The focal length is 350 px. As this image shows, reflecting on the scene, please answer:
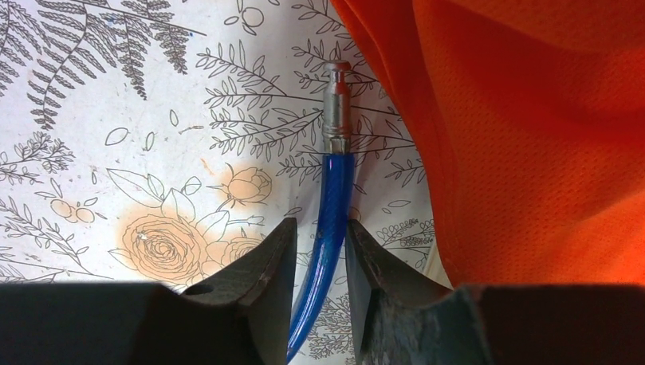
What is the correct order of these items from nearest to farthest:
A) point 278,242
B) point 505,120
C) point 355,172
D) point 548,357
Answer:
1. point 548,357
2. point 505,120
3. point 278,242
4. point 355,172

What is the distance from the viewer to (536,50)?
0.070 metres

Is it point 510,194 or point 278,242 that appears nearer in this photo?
point 510,194

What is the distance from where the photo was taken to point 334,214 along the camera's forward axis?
141 mm

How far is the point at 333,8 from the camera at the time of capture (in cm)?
11.2

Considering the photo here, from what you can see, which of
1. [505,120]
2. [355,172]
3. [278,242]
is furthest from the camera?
[355,172]

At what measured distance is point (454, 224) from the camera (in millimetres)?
93

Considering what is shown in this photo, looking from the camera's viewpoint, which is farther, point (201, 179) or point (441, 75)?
point (201, 179)

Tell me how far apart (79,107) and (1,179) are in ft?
0.184

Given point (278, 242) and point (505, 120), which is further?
point (278, 242)

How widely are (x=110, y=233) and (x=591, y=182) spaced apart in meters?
0.180

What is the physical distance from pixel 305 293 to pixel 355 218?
45mm

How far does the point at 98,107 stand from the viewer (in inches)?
5.15

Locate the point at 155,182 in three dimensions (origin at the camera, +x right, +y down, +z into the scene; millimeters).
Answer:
(-71, 0, 146)

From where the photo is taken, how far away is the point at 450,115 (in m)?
0.085

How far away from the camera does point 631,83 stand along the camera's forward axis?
6.5 cm

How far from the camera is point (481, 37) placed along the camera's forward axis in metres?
0.075

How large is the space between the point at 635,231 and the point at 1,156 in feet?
0.730

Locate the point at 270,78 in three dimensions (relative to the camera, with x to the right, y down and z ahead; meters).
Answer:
(-0.019, -0.037, 0.124)

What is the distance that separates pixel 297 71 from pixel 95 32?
2.80 inches

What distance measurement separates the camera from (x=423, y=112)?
112 millimetres

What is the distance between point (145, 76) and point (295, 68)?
5.5 cm

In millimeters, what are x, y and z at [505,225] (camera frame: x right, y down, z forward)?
(44, 10, 82)
